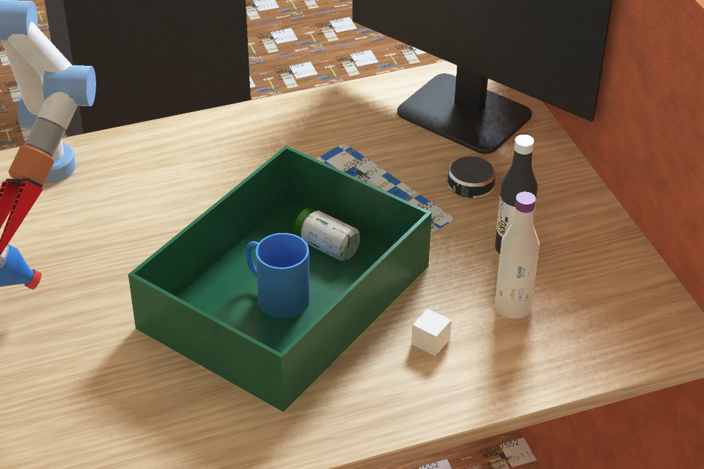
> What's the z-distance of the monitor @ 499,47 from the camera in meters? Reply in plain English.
The camera sees the monitor @ 499,47 at a depth of 2.5 m.
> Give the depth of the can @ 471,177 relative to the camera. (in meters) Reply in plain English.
The estimated depth of the can @ 471,177 from the camera is 2.5 m.
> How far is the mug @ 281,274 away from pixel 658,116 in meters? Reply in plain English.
The real-world distance between the mug @ 281,274 and pixel 658,116 is approximately 0.7 m.
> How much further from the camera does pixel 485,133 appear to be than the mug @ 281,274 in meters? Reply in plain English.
Relative to the mug @ 281,274, pixel 485,133 is further back by 0.4 m.
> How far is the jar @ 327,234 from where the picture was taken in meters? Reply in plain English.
The camera's distance to the jar @ 327,234 comes out to 2.3 m.
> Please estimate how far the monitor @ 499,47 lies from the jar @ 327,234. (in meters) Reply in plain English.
The direct distance between the monitor @ 499,47 and the jar @ 327,234 works out to 0.5 m.
